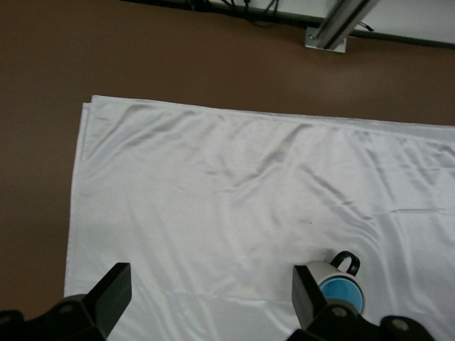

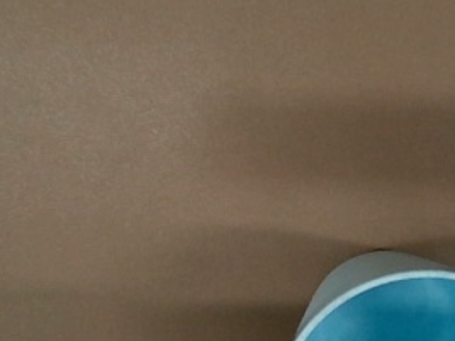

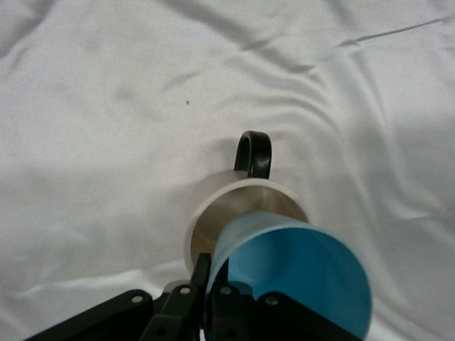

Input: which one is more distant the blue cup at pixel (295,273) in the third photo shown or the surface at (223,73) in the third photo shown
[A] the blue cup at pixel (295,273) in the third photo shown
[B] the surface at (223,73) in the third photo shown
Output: [B] the surface at (223,73) in the third photo shown
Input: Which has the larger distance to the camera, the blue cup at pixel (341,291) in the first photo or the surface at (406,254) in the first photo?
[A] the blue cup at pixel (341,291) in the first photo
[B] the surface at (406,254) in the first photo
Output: [B] the surface at (406,254) in the first photo
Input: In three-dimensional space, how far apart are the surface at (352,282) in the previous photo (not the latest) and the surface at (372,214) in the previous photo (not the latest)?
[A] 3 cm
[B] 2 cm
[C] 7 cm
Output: [C] 7 cm
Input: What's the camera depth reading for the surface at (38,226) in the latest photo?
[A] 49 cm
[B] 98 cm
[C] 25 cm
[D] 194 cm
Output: [C] 25 cm
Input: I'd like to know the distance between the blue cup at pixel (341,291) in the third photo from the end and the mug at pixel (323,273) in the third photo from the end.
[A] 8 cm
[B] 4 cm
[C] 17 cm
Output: [B] 4 cm
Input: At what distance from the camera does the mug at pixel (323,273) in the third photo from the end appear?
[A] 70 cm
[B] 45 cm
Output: [B] 45 cm
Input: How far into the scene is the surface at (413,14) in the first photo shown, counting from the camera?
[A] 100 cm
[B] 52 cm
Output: [B] 52 cm
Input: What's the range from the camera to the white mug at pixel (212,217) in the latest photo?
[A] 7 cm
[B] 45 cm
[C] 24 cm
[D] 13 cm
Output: [C] 24 cm
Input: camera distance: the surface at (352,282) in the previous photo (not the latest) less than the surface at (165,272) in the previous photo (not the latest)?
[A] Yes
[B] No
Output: [A] Yes
